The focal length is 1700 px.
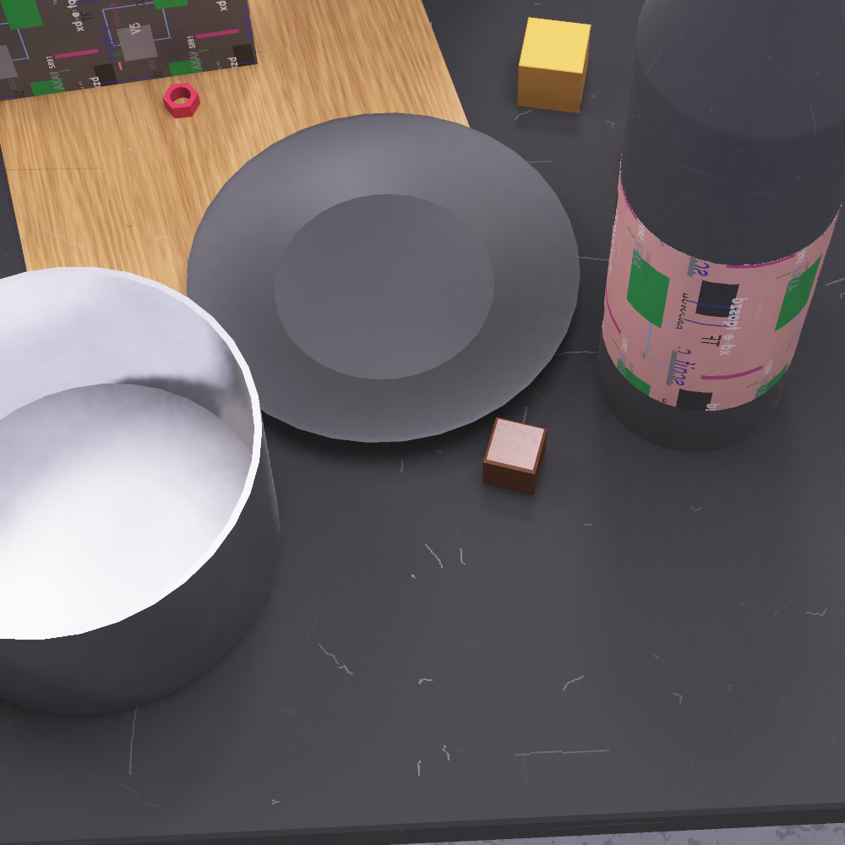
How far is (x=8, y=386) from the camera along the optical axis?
2.563 ft

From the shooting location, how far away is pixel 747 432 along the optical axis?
78.0 cm

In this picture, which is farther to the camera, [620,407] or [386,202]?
[386,202]

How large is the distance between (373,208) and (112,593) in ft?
0.770

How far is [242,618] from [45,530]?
0.346ft

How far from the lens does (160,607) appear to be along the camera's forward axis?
0.656 metres

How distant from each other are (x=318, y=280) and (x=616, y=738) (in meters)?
0.266

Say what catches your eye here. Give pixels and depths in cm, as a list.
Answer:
- cube [515,455]: 75.9 cm
- plate [387,275]: 82.7 cm

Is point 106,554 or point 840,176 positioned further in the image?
point 106,554

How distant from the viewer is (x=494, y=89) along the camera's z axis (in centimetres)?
88.9

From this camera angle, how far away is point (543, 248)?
2.693 feet

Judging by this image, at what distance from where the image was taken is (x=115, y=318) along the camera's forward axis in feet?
2.472

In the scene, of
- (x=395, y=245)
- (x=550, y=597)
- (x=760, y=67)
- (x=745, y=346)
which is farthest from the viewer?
(x=395, y=245)

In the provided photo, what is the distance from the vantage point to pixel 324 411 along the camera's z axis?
78.1cm

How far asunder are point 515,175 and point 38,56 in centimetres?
25.2

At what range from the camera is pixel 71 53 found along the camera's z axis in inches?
34.18

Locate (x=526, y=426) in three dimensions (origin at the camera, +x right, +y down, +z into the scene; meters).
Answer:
(0.047, 0.002, 0.766)

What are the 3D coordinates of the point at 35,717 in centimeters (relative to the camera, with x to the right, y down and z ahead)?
(-16.7, 12.7, 73.2)
